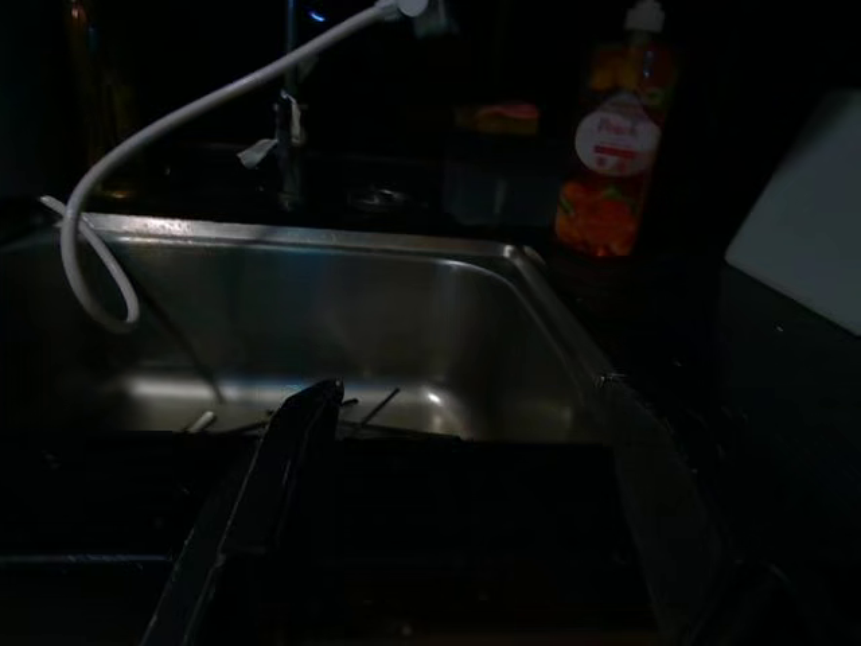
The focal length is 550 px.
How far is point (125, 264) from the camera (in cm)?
61.0
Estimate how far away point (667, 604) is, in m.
0.08
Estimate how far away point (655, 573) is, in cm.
8.3
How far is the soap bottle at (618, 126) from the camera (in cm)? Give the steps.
True size ~ 7.9 cm
Edges: (580, 117), (660, 137)
Apparent size = sqrt((660 - 580)**2 + (137 - 117)**2) = 82 px
Distance = focal length * true size / apparent size = 550 * 7.9 / 82 = 53.0 cm
